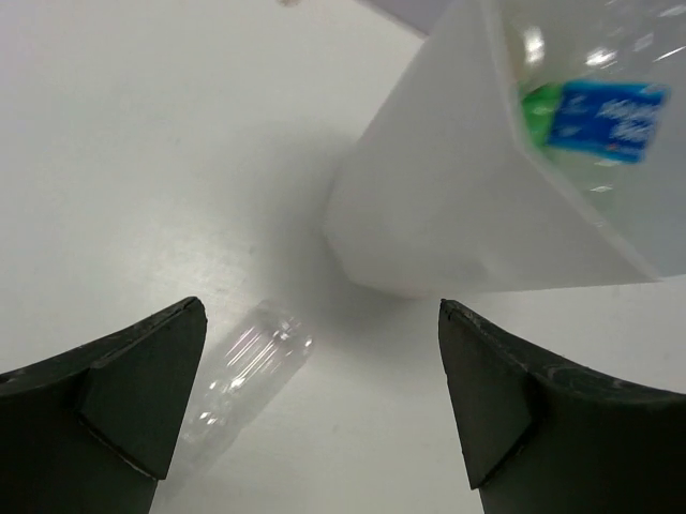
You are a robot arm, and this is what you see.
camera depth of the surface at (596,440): 59 mm
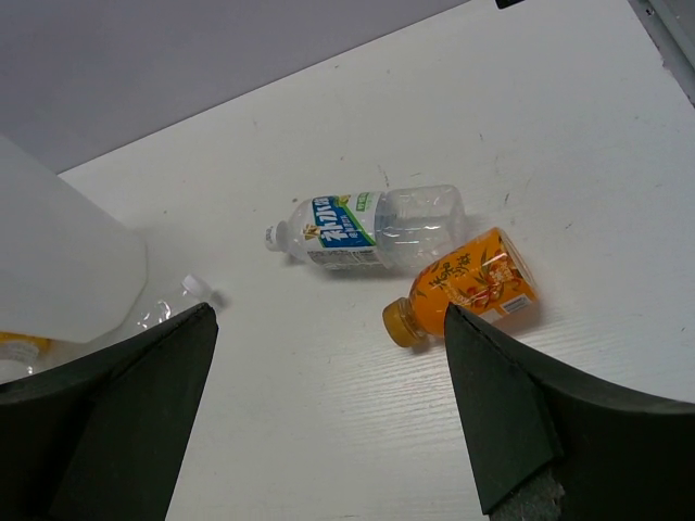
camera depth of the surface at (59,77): 578 mm
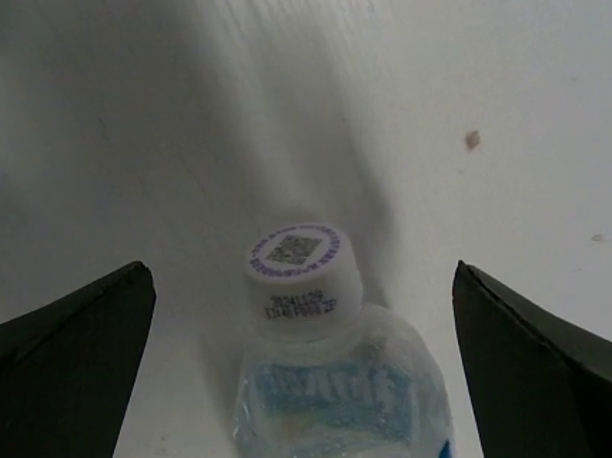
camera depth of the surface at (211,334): 194 mm
